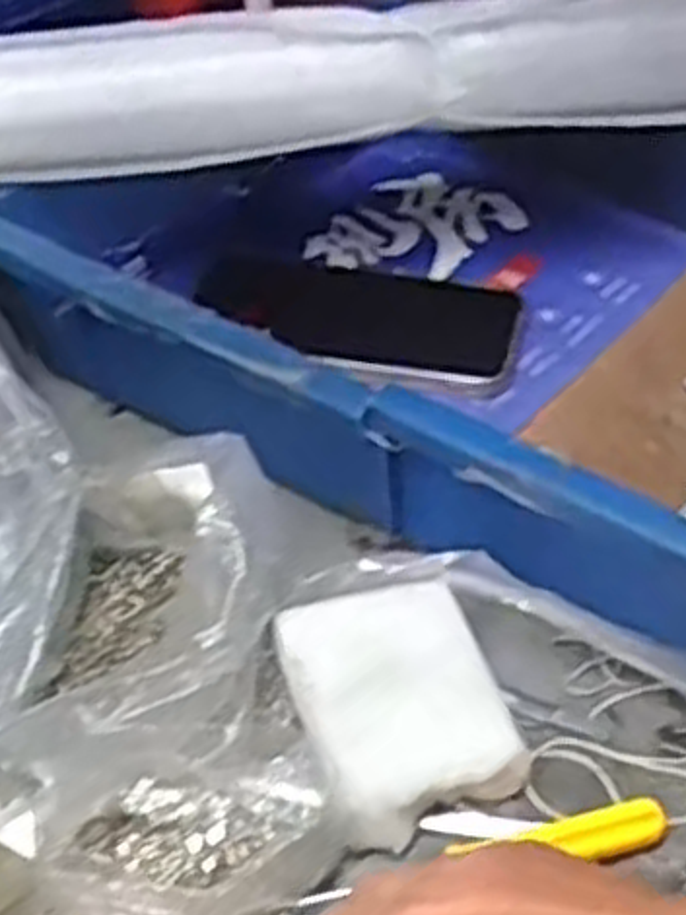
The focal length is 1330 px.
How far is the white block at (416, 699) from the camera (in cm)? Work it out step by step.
Endpoints: (292, 606), (406, 847)
Physical size ≈ 8.7 cm
Apparent size = √((406 - 292)² + (847 - 606)²) = 267 px
Depth = focal length × physical size / apparent size = 1330 × 8.7 / 267 = 43.3 cm
